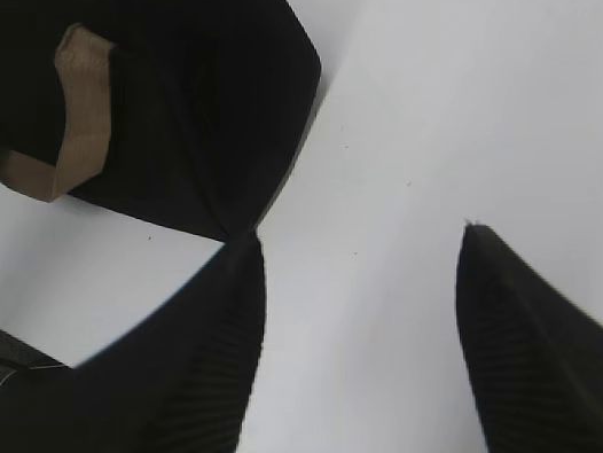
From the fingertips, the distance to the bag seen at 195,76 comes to 8 in.
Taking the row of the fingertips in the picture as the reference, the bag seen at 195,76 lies above it.
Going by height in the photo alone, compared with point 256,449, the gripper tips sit higher.
